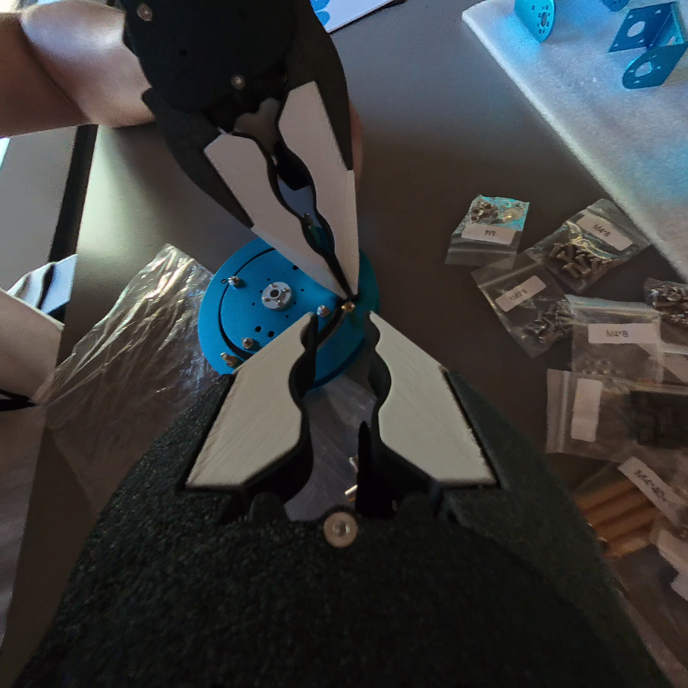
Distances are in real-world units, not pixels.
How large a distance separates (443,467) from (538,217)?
0.651ft

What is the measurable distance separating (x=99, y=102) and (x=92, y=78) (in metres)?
0.028

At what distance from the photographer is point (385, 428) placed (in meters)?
0.075

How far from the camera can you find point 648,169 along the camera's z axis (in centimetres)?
18.1

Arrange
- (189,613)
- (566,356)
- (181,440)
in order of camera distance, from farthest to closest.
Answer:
(566,356) → (181,440) → (189,613)

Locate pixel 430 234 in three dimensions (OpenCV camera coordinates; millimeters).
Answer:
(62, -78, 208)

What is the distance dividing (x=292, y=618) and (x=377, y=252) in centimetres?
20.4

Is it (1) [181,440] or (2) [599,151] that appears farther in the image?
(2) [599,151]

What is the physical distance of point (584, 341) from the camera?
0.150 meters

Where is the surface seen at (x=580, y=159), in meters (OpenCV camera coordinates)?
(0.161, -0.125, 0.198)

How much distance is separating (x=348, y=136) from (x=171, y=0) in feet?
0.287

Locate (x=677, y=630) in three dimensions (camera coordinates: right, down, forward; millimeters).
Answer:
(133, 115, 116)

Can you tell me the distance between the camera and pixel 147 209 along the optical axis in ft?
0.972

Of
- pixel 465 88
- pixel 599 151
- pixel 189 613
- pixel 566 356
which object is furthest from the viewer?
pixel 465 88

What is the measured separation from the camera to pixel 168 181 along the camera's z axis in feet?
0.998

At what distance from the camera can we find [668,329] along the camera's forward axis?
0.151m

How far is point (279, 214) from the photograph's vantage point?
151mm

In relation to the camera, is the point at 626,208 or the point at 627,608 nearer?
the point at 627,608

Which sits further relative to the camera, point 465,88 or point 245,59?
point 465,88

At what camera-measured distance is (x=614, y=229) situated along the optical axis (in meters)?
0.175

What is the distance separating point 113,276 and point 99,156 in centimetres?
19.9

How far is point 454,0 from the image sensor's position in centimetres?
29.0

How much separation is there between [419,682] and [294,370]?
0.072 m
